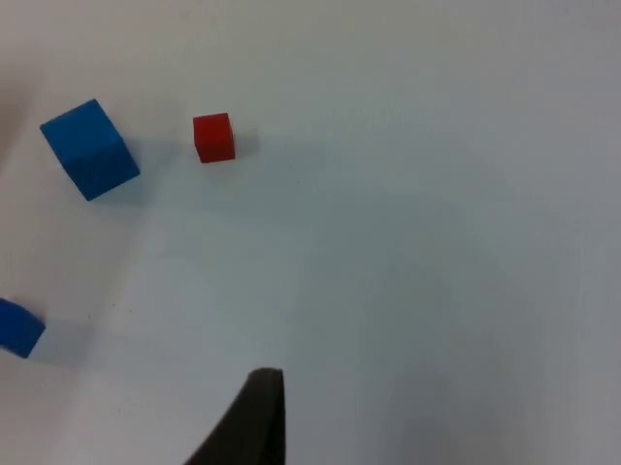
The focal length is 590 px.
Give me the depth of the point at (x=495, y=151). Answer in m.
0.503 meters

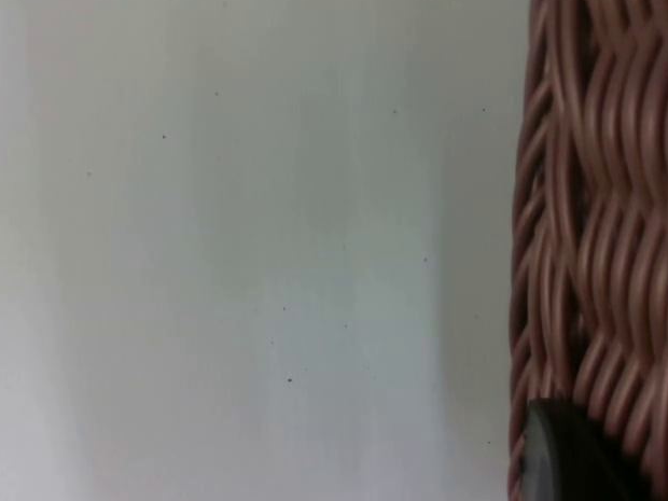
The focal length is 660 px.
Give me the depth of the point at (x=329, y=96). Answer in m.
0.224 meters

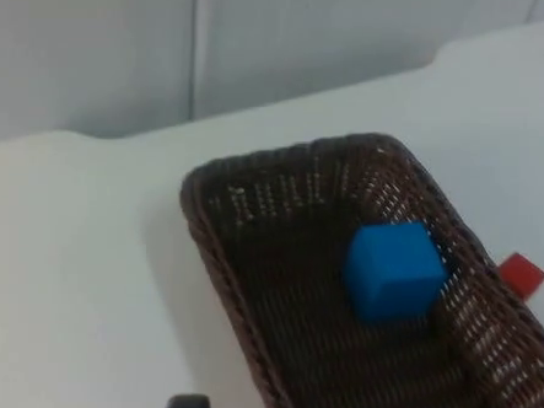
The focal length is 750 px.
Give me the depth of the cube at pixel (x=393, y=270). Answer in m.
0.519 meters

